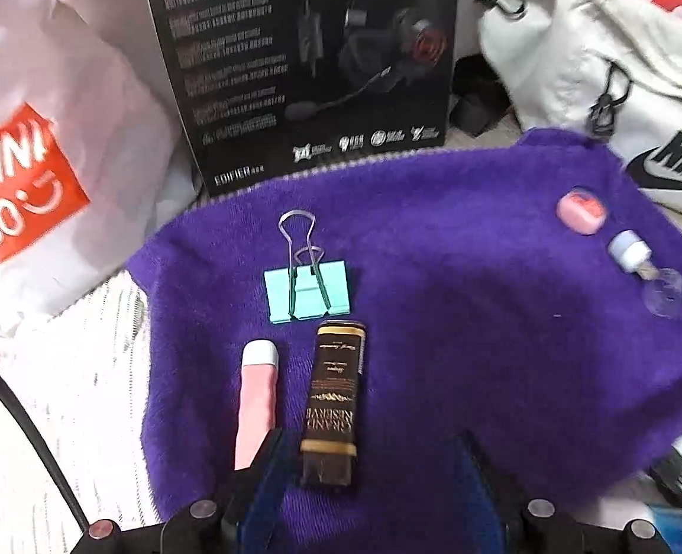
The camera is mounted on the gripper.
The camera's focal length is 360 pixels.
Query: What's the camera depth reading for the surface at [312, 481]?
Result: 12.4 centimetres
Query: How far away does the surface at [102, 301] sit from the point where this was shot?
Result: 22.6 centimetres
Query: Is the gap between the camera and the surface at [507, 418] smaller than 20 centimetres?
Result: yes
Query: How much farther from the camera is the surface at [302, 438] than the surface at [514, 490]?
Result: 6.6 centimetres
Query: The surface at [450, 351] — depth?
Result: 16.7 centimetres
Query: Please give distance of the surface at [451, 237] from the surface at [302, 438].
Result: 14.8 centimetres
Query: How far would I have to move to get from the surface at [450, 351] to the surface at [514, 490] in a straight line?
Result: 9.8 centimetres
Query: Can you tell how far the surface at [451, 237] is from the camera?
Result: 21.9 centimetres
